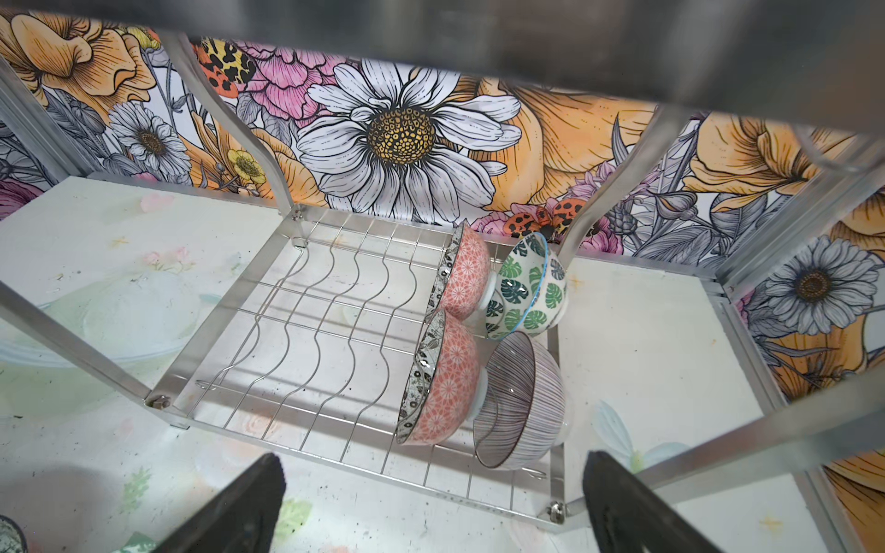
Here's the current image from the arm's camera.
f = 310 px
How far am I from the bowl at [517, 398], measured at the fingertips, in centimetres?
23.3 cm

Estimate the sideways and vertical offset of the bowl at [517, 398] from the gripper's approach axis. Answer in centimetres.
8.6 cm to the right / 13.8 cm down

